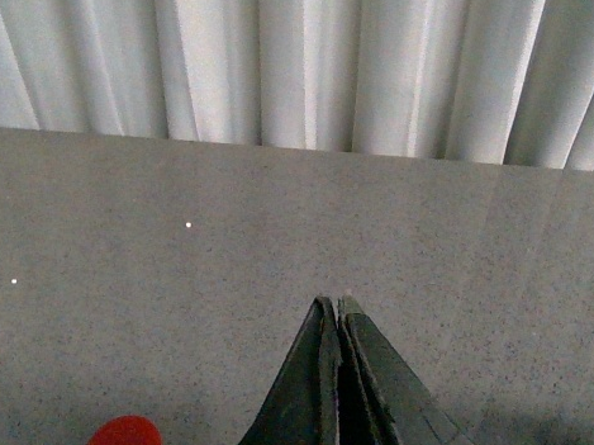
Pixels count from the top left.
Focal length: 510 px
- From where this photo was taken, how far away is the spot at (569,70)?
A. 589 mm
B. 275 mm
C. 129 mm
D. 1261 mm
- A.
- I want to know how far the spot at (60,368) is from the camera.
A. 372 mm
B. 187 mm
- A.
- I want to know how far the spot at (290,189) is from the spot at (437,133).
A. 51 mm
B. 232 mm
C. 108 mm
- B.
